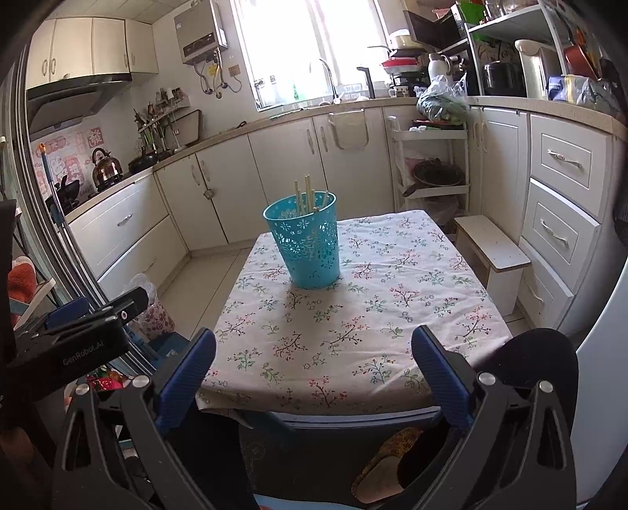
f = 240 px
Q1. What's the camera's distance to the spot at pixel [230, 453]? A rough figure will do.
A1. 0.27 metres.

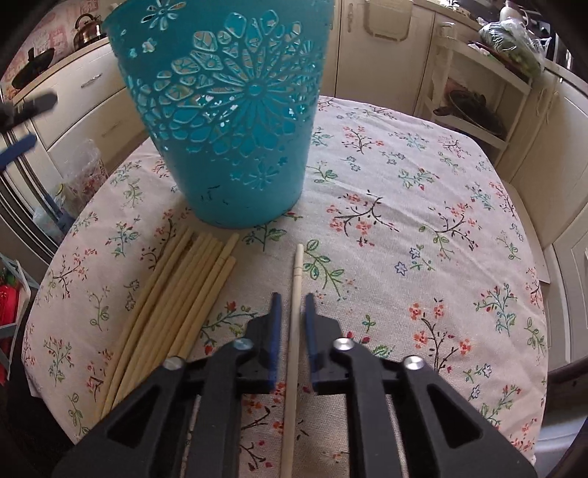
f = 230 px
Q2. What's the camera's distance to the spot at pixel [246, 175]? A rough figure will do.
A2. 0.12 metres.

